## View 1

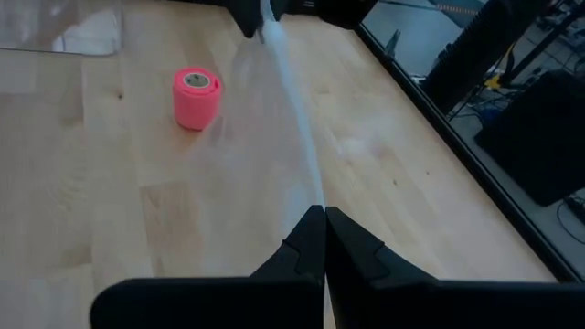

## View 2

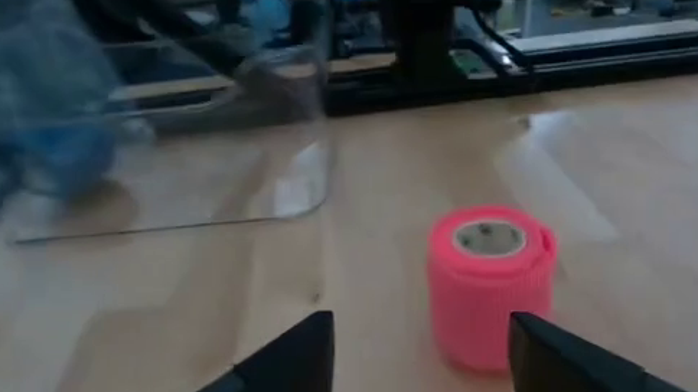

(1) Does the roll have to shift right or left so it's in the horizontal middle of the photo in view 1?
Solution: right
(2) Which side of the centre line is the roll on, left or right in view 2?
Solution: right
